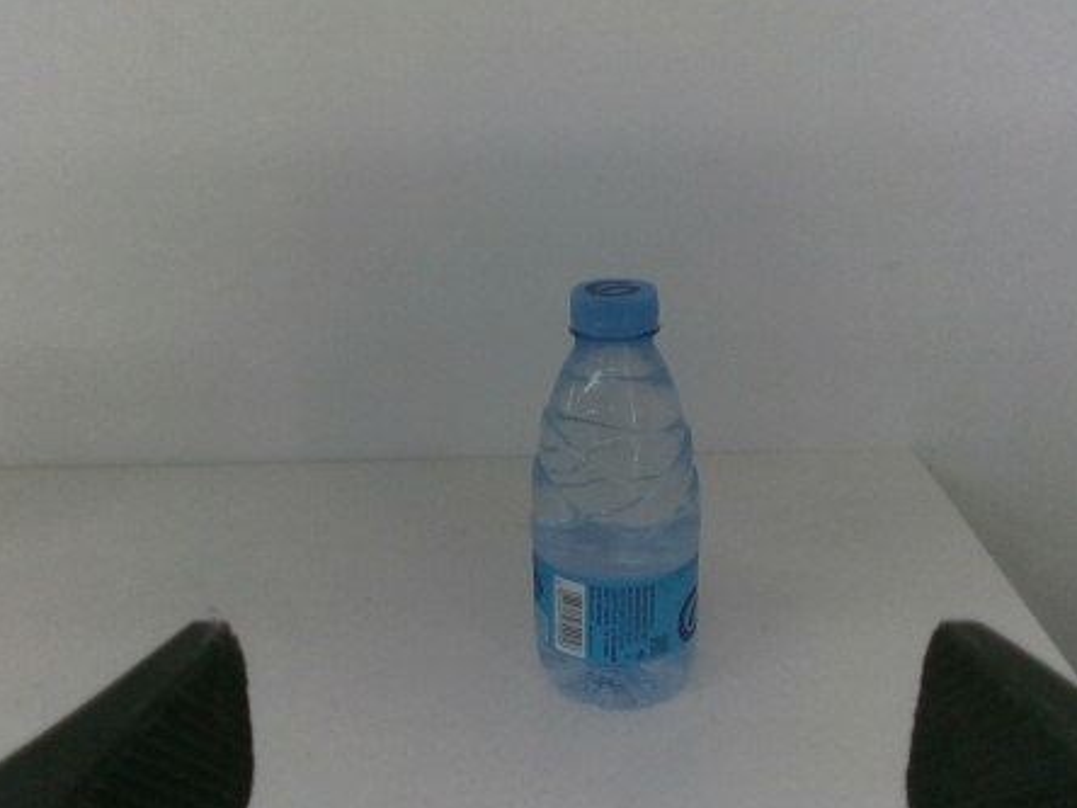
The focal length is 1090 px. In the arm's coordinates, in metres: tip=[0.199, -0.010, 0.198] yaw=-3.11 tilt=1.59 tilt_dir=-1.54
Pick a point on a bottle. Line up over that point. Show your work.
Bottle: at (617, 505)
Spot straight below the gripper: below the picture
Gap right in the picture ~ 0.024 m
Gap up in the picture ~ 0.261 m
Picture right, in the arm's axes = (cos(yaw), sin(yaw)) = (cos(-3.11), sin(-3.11)) = (-1.000, -0.032)
Picture up, in the arm's axes = (-sin(yaw), cos(yaw)) = (0.032, -1.000)
Move = gap right * picture right + gap up * picture up = 0.024 * (-1.000, -0.032) + 0.261 * (0.032, -1.000) = (-0.016, -0.262) m
Target = tip + move = (0.199, -0.010) + (-0.016, -0.262) = (0.183, -0.272) m
Length of the move = sqrt((-0.016)**2 + (-0.262)**2) = 0.262 m
Lined up already (within 0.02 m)? 0.262 >= 0.02, so no
